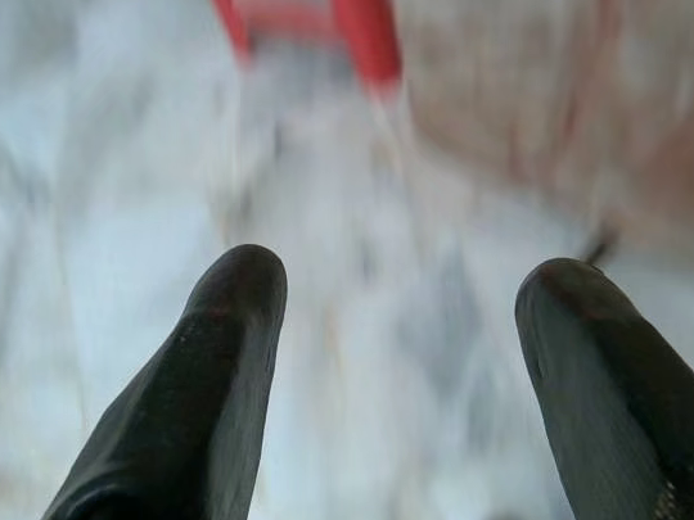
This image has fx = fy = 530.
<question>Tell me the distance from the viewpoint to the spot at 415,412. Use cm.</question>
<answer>69.4 centimeters</answer>
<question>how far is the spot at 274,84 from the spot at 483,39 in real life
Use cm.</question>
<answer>66.0 centimeters</answer>
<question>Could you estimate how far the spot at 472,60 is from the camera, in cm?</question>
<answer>37.5 centimeters</answer>
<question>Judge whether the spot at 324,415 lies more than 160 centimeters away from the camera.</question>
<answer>no</answer>
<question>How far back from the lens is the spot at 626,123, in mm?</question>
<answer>334 millimeters</answer>
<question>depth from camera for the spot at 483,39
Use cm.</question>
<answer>35.0 centimeters</answer>
